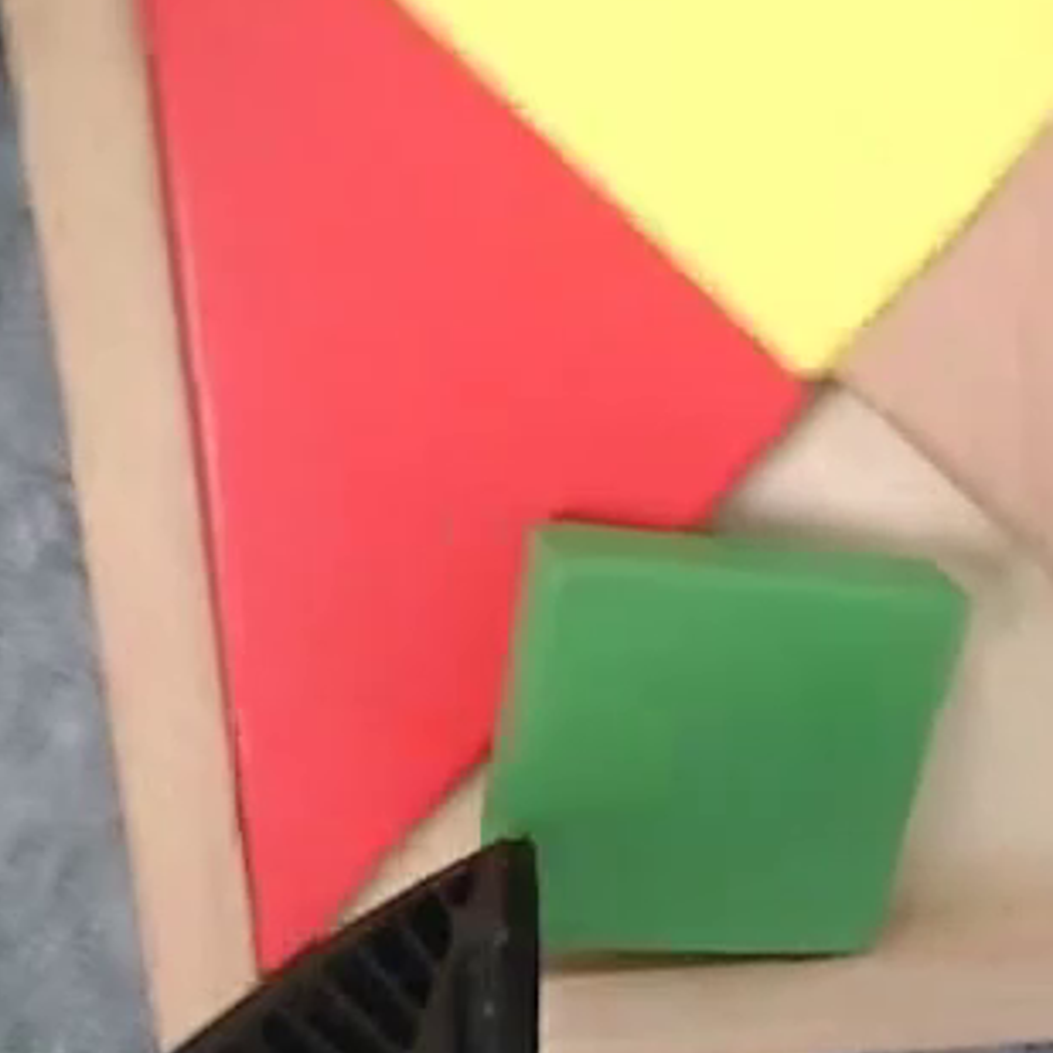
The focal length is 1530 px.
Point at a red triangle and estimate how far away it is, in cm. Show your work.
Pixel: (448, 356)
Opposite edges: (198, 402), (743, 336)
Span in pixels = √((743 - 198)² + (402 - 336)²) = 549 px
Real span ≈ 4.4 cm
Depth = focal length · real span / span in pixels = 1530 · 4.4 / 549 = 12.3 cm
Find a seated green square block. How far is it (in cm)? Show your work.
Pixel: (720, 707)
Opposite edges: (502, 725), (915, 777)
Span in pixels = √((915 - 502)² + (777 - 725)²) = 416 px
Real span ≈ 3.6 cm
Depth = focal length · real span / span in pixels = 1530 · 3.6 / 416 = 13.2 cm
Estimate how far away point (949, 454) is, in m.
0.13
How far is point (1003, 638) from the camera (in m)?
0.14
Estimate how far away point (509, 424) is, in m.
0.13
